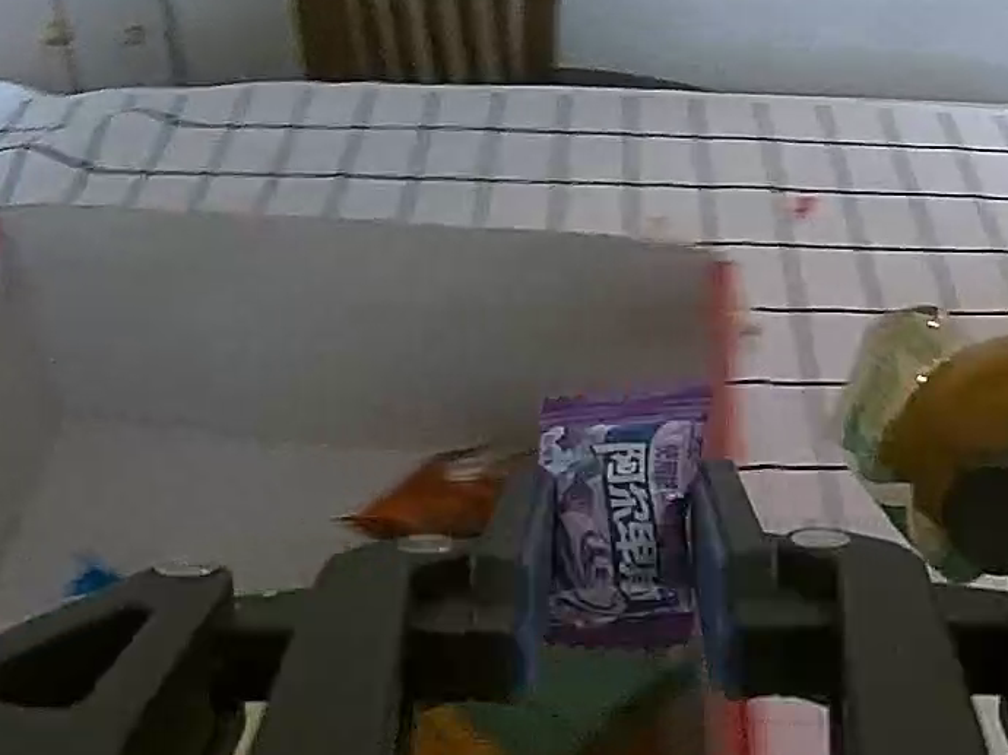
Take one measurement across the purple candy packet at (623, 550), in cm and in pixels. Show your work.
True size ≈ 3.4 cm
Edge pixels: (623, 396), (623, 646)
Size in pixels = 646 − 396 = 250 px
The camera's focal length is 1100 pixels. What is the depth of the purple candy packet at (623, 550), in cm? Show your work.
Distance = focal length × true size / size in pixels = 1100 × 3.4 / 250 = 15.0 cm
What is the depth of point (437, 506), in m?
0.34
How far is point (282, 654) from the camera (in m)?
0.09
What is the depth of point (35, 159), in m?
0.55
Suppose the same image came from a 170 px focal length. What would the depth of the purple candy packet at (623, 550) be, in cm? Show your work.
Distance = focal length × true size / size in pixels = 170 × 3.4 / 250 = 2.3 cm
